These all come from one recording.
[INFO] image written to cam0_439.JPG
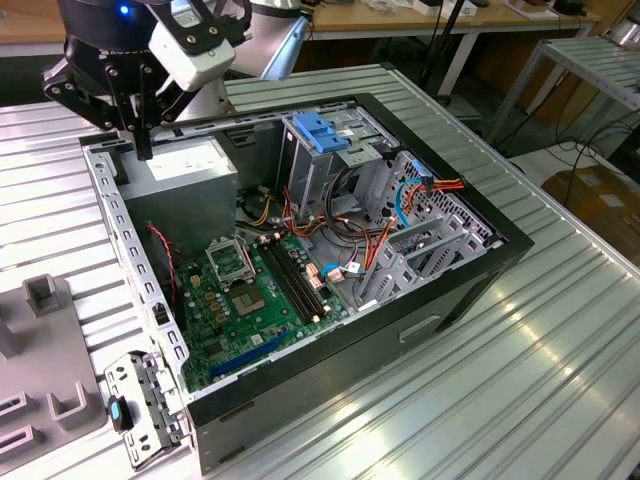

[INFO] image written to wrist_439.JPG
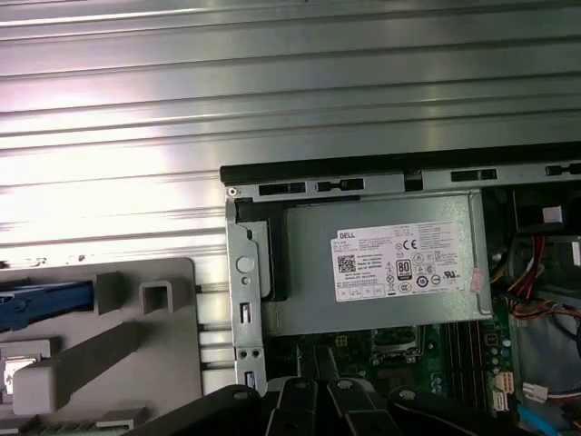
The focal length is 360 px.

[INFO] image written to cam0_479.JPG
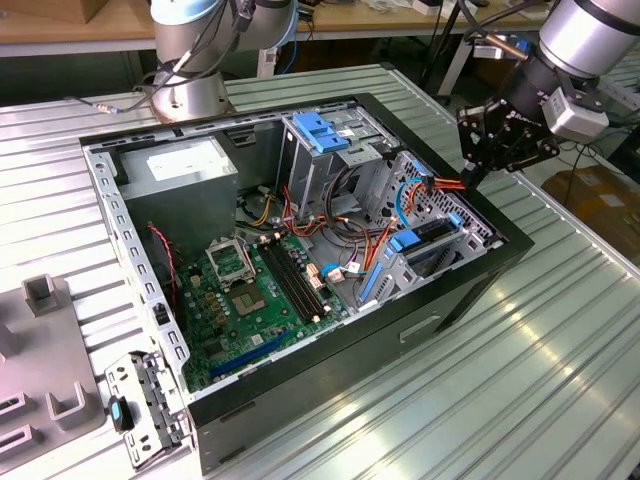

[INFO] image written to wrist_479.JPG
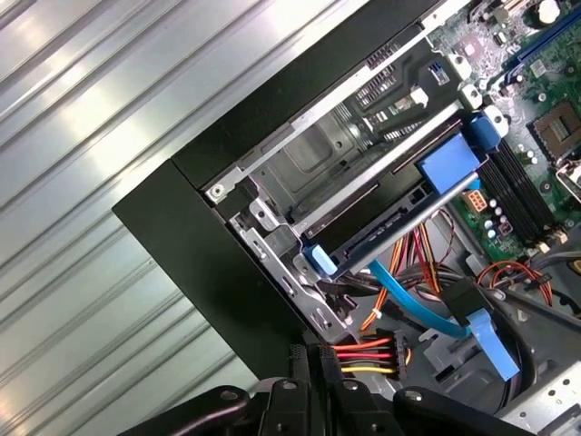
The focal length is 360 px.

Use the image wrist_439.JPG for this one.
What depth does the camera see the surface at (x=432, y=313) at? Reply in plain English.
Depth: 8.5 inches.
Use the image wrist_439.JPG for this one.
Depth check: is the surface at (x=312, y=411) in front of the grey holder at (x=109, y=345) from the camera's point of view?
Yep.
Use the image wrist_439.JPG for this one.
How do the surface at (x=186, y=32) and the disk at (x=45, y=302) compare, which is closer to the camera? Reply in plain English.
Looks like the disk at (x=45, y=302).
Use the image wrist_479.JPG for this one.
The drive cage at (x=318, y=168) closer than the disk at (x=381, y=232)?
Nope.
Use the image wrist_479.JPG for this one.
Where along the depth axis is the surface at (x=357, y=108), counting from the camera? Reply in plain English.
Looks like 12.7 inches.
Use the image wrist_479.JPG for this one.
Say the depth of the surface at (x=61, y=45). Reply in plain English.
Approximately 12.4 inches.
